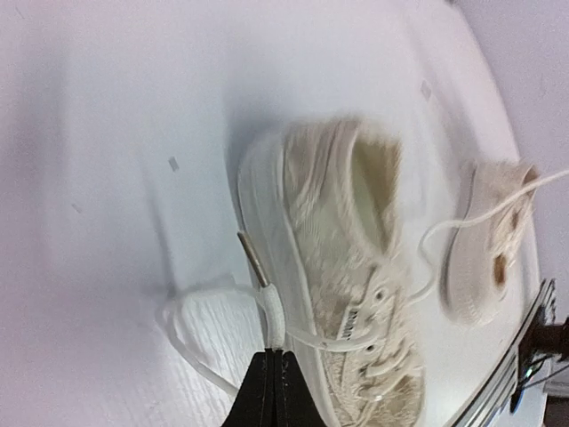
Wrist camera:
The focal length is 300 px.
- From the camera, how far is the point at (200, 158)? Measure in centimetres.
- 17.7 centimetres.
- From the camera, how far is the point at (243, 376)? Measure in centimetres.
- 16.4 centimetres.
- From the camera, how far is the point at (68, 151)? Measure in centimetres.
- 13.8 centimetres.
- From the camera, how far is the point at (313, 256)? Measure in centimetres.
- 14.2 centimetres.
